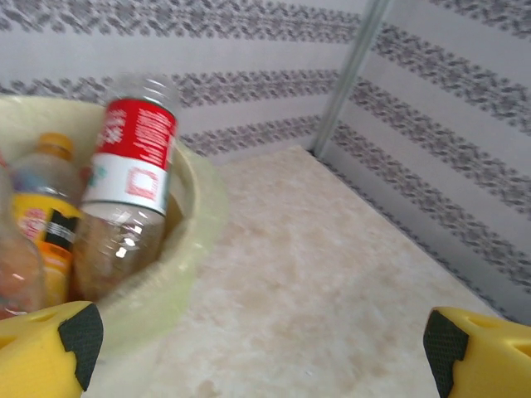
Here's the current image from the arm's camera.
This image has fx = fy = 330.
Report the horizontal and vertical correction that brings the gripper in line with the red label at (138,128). Left 9.9 centimeters, up 1.1 centimeters
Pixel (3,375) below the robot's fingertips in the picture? Yes
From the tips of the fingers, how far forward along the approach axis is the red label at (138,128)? ~19.0 centimeters
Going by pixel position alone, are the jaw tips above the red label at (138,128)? No
